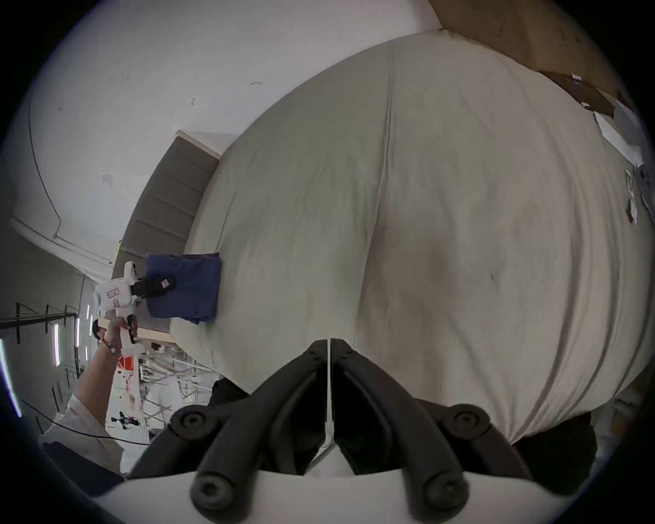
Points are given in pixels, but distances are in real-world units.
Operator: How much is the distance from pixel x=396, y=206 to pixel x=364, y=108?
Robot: 27.4 centimeters
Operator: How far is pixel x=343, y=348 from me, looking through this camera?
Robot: 9.4 centimeters
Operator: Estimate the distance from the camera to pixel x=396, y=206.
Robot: 22.0 centimeters
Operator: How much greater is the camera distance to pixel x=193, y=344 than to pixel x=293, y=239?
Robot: 15.3 centimeters
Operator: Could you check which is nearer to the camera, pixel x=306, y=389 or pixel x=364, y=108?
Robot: Pixel x=306, y=389
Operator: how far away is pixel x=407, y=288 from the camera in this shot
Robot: 18.7 centimeters
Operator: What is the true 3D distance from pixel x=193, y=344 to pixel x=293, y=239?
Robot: 47.9 centimeters
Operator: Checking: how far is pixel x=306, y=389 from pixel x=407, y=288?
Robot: 15.1 centimeters
